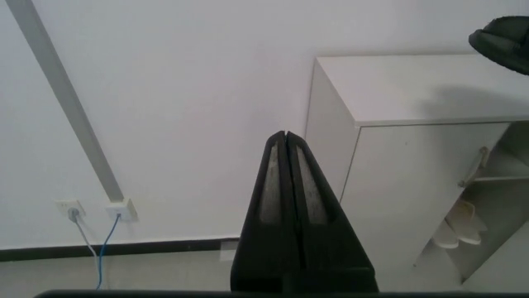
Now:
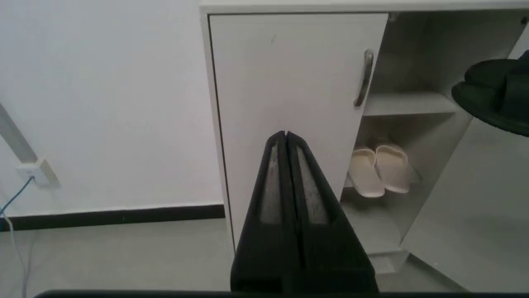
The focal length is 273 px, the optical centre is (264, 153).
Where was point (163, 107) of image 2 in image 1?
[246, 155]
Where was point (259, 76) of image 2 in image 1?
[387, 168]
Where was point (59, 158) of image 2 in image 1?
[143, 197]
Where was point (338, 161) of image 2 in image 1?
[429, 224]
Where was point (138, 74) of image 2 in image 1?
[230, 130]
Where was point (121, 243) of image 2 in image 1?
[190, 271]
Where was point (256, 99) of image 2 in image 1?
[378, 184]
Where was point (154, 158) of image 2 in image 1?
[229, 197]
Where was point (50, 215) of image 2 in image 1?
[124, 244]
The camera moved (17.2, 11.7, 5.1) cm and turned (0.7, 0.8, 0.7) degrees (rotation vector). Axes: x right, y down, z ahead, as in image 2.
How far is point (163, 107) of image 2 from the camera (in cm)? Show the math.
Match in image 1: (246, 155)
Lens distortion: small
Corrected for the turn = (246, 155) rotated by (-0.7, -0.8, -0.7) degrees = (242, 159)
Disparity in x = 242 - 163 = 79 px
Pixels from centre = 242 - 264 = -22 px
Depth = (focal length × move right - pixels from centre × move ahead) / disparity = (273 × 17.2 - (-22) × 5.1) / 79 = (4695.6 - (-112.2)) / 79 = 4807.8 / 79 = 60.9 cm
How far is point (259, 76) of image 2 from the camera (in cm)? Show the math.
Match in image 1: (387, 168)
Lens distortion: small
Corrected for the turn = (387, 168) rotated by (-0.7, -0.8, -0.7) degrees = (383, 170)
Disparity in x = 383 - 259 = 124 px
Pixels from centre = 383 - 264 = 119 px
Depth = (focal length × move right - pixels from centre × move ahead) / disparity = (273 × 17.2 - 119 × 5.1) / 124 = (4695.6 - 606.9) / 124 = 4088.7 / 124 = 33.0 cm
